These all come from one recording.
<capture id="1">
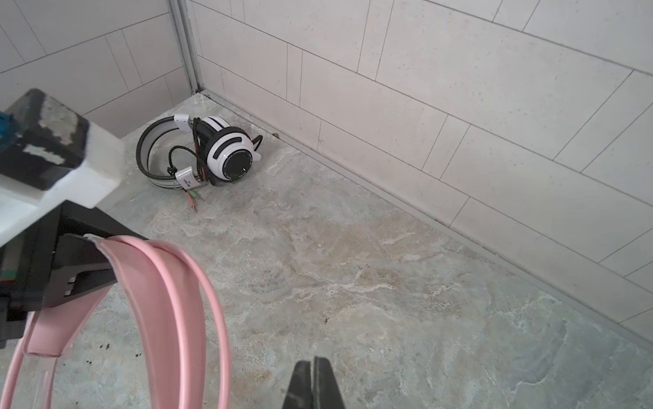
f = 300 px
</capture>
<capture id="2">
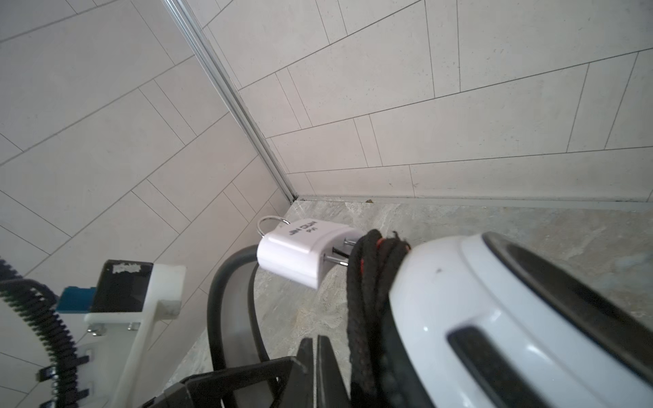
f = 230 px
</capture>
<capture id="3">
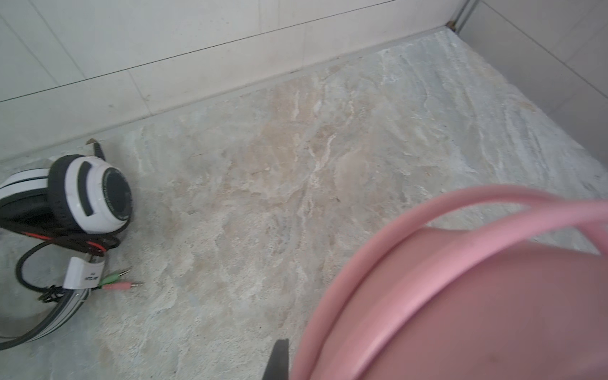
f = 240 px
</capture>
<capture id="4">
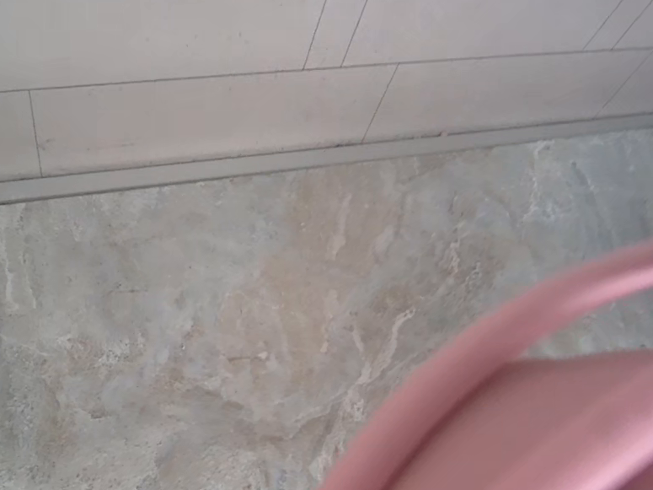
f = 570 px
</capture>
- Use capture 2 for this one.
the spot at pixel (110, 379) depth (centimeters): 12
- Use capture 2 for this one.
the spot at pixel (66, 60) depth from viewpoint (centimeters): 40
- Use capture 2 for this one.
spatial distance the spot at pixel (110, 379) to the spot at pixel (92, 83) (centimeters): 54
